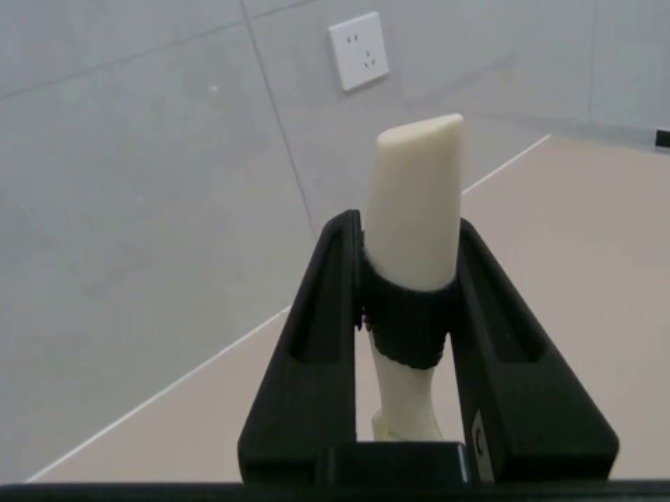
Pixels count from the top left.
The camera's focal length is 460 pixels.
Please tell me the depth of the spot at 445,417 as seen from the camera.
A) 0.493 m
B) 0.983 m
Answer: A) 0.493 m
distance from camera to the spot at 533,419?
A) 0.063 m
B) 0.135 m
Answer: A) 0.063 m
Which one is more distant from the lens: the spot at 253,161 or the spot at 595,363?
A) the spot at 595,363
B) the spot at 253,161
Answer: B) the spot at 253,161
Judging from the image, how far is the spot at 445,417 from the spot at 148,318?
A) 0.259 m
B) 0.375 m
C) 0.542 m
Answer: B) 0.375 m
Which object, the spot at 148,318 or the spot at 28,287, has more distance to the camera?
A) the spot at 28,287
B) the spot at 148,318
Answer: B) the spot at 148,318
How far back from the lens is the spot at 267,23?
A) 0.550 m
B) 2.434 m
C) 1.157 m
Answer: A) 0.550 m
